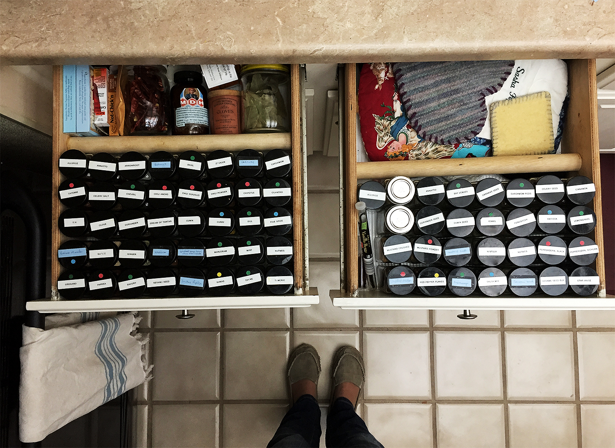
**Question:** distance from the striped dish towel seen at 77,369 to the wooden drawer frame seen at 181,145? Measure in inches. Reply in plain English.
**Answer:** In the real scene, the striped dish towel seen at 77,369 and the wooden drawer frame seen at 181,145 are separated by 18.1 inches, point to point.

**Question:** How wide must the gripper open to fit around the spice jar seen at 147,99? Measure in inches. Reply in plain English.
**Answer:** The estimated width of the spice jar seen at 147,99 is 2.7 inches.

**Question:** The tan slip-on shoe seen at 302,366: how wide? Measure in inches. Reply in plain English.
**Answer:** The real width of the tan slip-on shoe seen at 302,366 is roughly 3.3 inches.

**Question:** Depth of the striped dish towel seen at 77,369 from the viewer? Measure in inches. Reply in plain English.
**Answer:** As far as I can tell, the striped dish towel seen at 77,369 is 30.2 inches from the camera.

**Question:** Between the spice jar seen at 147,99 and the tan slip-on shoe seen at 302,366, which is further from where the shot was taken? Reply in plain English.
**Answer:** In this photo, of the tan slip-on shoe seen at 302,366 and the spice jar seen at 147,99, the more distant one is the tan slip-on shoe.

